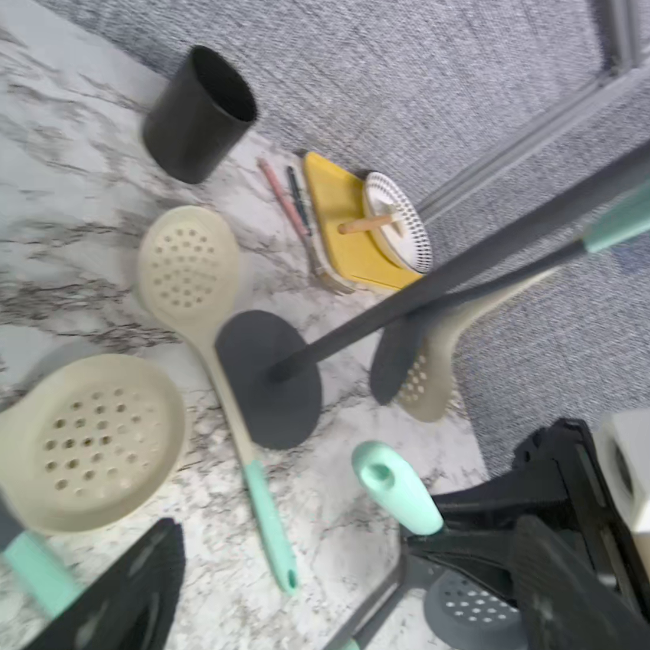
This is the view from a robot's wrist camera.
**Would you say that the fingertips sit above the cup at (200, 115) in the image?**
No

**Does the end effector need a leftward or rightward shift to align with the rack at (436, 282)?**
Right

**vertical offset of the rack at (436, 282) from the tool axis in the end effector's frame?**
Down: 2.1 centimeters

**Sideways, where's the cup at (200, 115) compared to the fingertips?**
Left: 12.7 centimeters

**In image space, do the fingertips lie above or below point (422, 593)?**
Above

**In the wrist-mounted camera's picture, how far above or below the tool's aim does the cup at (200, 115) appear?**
Up: 7.4 centimeters

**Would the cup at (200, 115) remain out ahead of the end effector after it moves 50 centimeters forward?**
No

